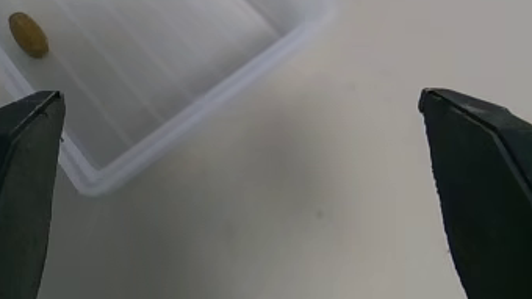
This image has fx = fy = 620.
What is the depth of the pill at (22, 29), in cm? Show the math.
Physical span ≈ 1.9 cm
Edge pixels: (9, 16), (46, 53)
Span in the image = √((46 − 9)² + (53 − 16)²) = 52 px
Distance from the camera = focal length × physical span / span in the image = 620 × 1.9 / 52 = 22.7 cm
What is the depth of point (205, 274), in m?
0.19
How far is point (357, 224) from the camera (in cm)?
19.8
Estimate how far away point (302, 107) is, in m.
0.22
